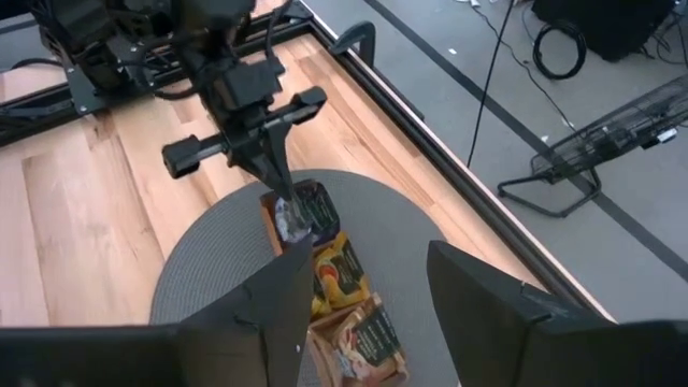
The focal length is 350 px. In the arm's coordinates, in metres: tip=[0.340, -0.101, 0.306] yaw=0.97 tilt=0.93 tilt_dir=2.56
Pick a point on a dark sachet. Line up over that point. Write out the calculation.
Dark sachet: pixel (310, 211)
Spot straight below the gripper: (355, 365)
Error right in the image: about -0.049 m
Error up in the image: about 0.152 m
Image right, in the arm's axes = (cos(yaw), sin(yaw)) = (cos(0.97), sin(0.97)) = (0.565, 0.825)
Image up, in the arm's axes = (-sin(yaw), cos(yaw)) = (-0.825, 0.565)
Move = error right * image right + error up * image up = -0.049 * (0.565, 0.825) + 0.152 * (-0.825, 0.565) = (-0.153, 0.045) m
Goal = tip + move = (0.340, -0.101) + (-0.153, 0.045) = (0.187, -0.056) m
Distance to move = sqrt((-0.153)^2 + 0.045^2) = 0.159 m
Lined up already (within 0.02 m)? 0.159 >= 0.02, so no
